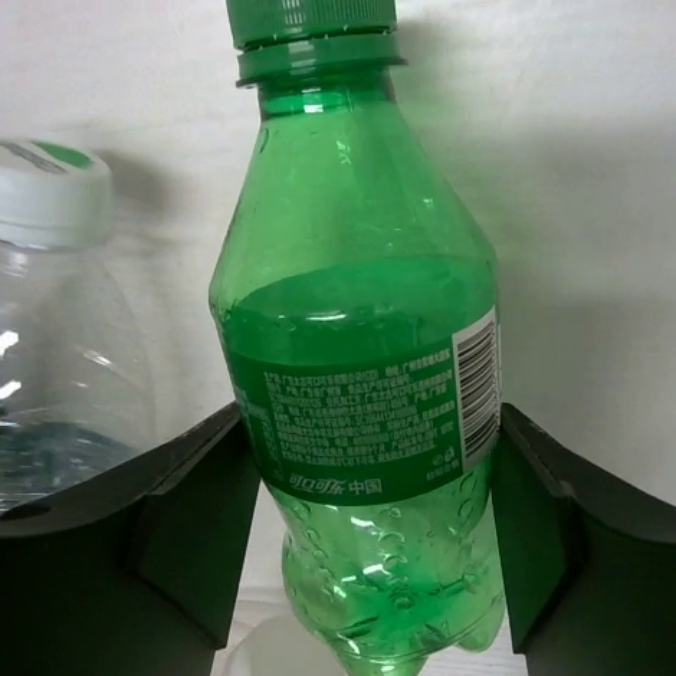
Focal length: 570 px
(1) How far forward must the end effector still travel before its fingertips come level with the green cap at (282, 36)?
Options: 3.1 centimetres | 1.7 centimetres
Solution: 1.7 centimetres
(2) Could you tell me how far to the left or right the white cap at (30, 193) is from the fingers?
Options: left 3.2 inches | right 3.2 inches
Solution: left 3.2 inches
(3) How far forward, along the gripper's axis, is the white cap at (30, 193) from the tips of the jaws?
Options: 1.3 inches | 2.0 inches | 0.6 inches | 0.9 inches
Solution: 1.3 inches
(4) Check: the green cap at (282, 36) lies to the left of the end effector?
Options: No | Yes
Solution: Yes
